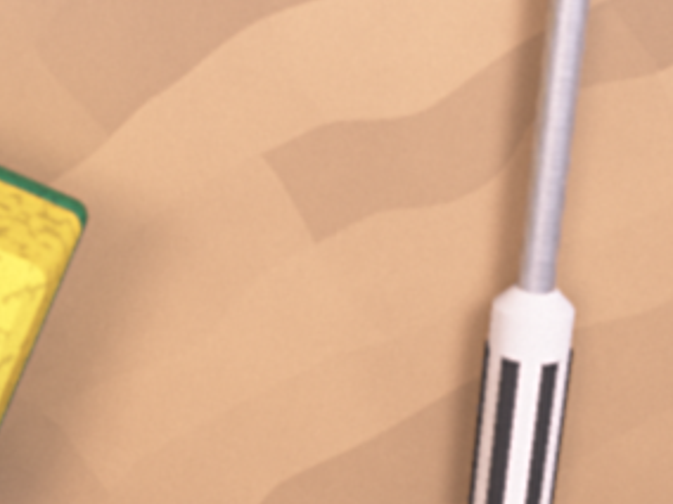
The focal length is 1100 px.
Relative to the camera, the screwdriver seen at (532, 313) sits at a depth of 168 mm.
The distance between the lens and the spot at (638, 88) is 170 mm.
From the lens, the spot at (413, 351) is about 183 mm away.
The spot at (475, 299) lies at roughly 180 mm from the camera.
The camera sees the spot at (72, 136) at a depth of 169 mm.
The spot at (323, 74) lies at roughly 168 mm from the camera.
The distance from the screwdriver seen at (532, 313) to the spot at (84, 199) is 72 mm.
